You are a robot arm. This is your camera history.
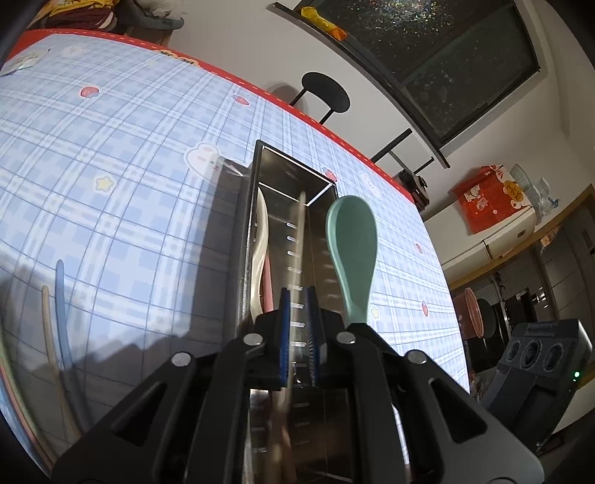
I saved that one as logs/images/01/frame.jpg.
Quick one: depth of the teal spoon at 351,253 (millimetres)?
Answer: 145
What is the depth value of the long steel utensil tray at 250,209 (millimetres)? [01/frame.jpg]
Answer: 144
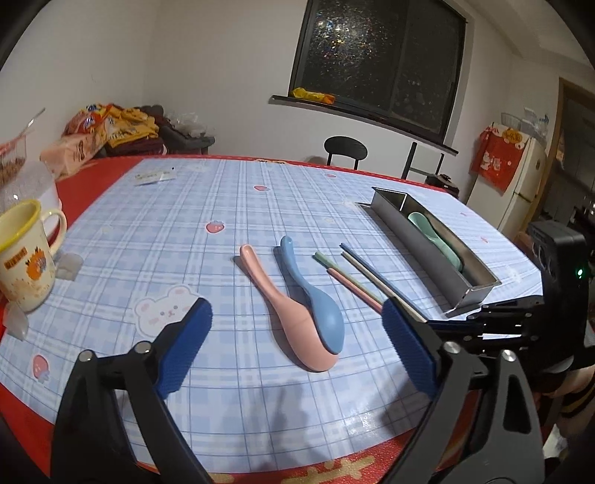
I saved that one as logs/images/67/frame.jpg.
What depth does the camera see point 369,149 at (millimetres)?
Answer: 1402
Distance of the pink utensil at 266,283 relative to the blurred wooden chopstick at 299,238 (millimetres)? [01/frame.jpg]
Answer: 70
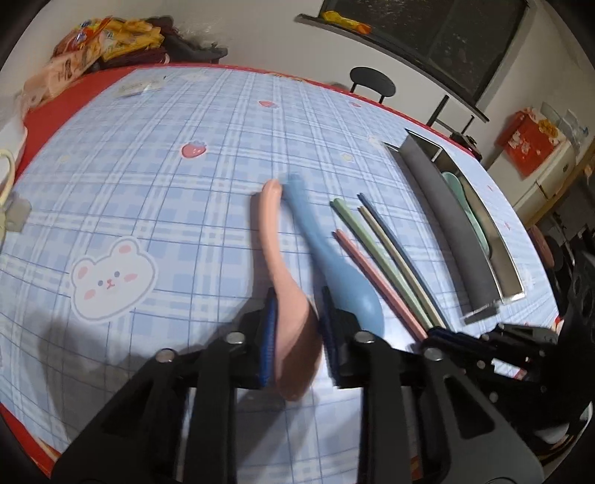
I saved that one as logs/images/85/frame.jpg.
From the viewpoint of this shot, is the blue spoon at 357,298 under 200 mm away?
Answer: yes
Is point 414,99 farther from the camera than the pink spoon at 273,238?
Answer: yes
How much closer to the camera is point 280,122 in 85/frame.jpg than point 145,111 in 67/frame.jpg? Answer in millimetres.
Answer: 499
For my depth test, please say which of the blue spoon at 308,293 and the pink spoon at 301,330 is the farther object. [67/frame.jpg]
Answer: blue spoon
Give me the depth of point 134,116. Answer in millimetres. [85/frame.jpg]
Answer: 201
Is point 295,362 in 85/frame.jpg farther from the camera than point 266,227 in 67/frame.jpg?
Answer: no
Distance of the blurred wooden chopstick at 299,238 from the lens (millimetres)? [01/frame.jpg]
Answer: 222
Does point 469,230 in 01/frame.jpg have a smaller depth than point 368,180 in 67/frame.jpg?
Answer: no
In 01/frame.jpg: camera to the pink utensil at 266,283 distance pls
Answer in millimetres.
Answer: 165
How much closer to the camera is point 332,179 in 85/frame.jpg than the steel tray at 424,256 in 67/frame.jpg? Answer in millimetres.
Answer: 67
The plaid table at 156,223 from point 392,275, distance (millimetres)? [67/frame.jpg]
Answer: 317
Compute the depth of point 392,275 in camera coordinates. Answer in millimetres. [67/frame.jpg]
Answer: 268
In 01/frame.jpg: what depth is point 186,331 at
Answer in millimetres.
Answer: 118
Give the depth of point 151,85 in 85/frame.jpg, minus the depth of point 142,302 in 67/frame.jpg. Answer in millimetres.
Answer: 95
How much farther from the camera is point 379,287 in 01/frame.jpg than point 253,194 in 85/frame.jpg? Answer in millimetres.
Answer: 90
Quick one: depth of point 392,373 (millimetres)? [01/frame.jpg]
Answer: 65
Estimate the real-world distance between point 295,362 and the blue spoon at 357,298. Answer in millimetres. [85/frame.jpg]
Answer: 56
